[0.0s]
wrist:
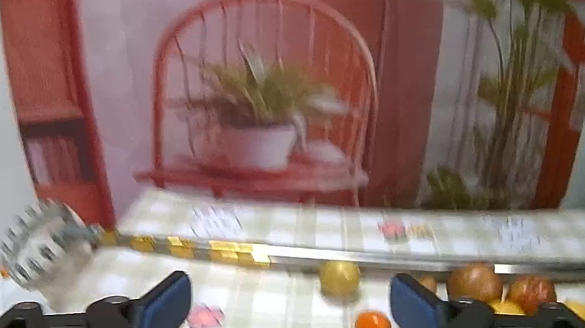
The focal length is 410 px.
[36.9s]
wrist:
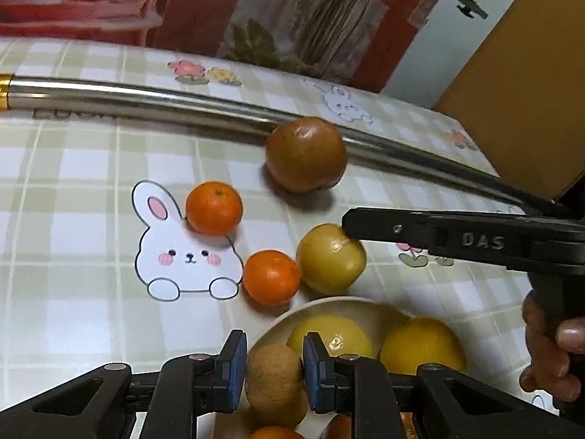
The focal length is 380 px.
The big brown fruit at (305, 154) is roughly 5.9 centimeters across.
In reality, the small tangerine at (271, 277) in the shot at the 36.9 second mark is 3.3 centimeters wide.
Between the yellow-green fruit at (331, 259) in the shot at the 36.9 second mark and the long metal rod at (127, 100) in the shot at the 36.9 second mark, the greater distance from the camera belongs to the long metal rod.
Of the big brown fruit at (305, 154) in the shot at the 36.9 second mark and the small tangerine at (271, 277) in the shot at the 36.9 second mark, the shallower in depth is the small tangerine.
